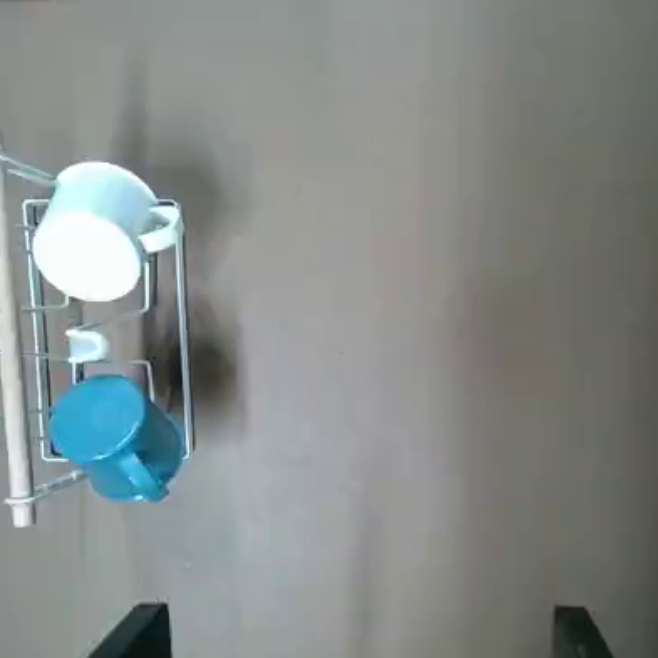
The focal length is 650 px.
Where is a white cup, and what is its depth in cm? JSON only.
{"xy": [99, 230], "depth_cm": 40.5}
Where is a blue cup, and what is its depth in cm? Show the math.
Position in the image: (116, 437)
Edge pixels: (69, 391), (166, 488)
Size in pixels = sqrt((166 - 69)^2 + (488 - 391)^2) = 137 px
Real size ≈ 9.2 cm
Depth = focal length * real size / size in pixels = 650 * 9.2 / 137 = 43.6 cm
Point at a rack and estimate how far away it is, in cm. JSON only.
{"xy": [7, 329], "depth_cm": 40.3}
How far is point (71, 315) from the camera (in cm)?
57.1
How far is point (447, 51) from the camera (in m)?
0.551
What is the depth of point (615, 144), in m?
0.565
